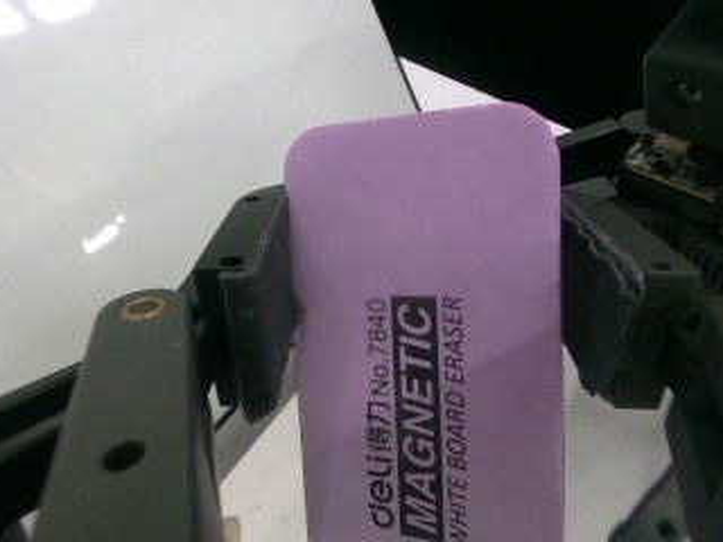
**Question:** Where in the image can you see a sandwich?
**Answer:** I can't see the sandwich here.

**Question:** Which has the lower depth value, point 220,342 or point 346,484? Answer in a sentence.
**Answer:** It's point 220,342.

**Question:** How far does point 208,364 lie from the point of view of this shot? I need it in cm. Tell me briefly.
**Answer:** 8.3 cm or so.

